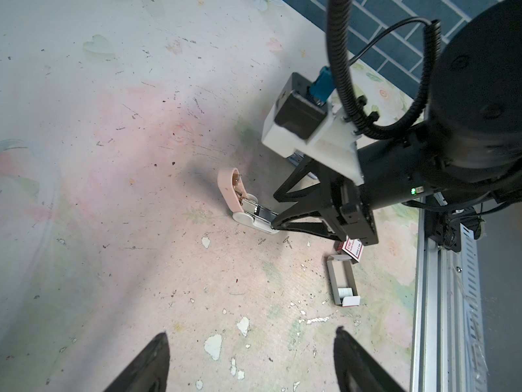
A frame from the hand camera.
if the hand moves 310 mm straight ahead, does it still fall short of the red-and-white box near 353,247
no
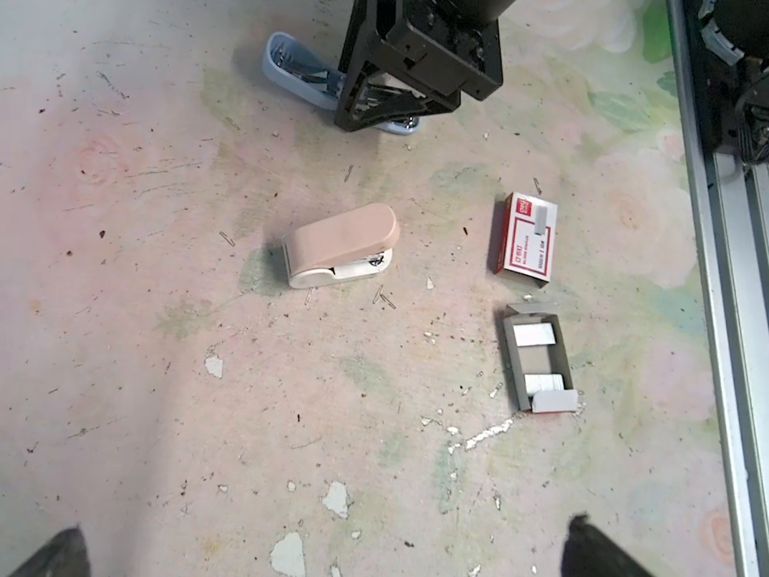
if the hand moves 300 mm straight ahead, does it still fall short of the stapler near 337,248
no
